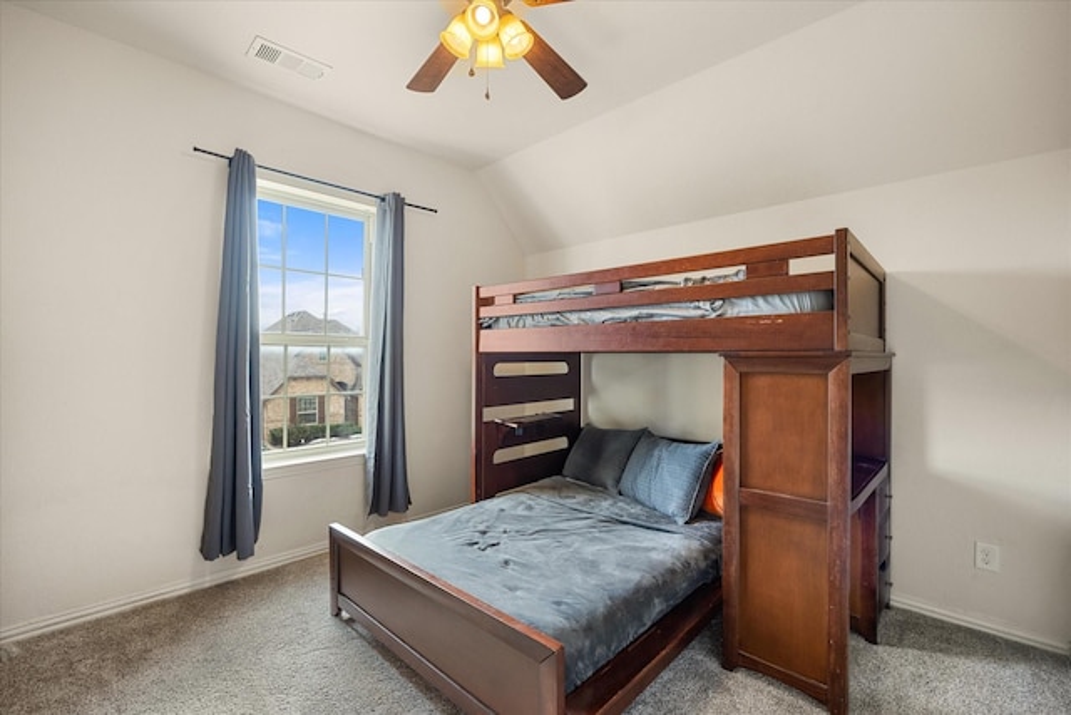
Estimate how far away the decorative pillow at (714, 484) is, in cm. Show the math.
Edge pixels: (720, 451), (719, 516)
Physical size ≈ 34.7 cm
Size in the image = √((720 - 719)² + (516 - 451)²) = 65 px
Focal length ≈ 490 px
Depth = focal length · physical size / size in the image = 490 · 34.7 / 65 = 261.6 cm
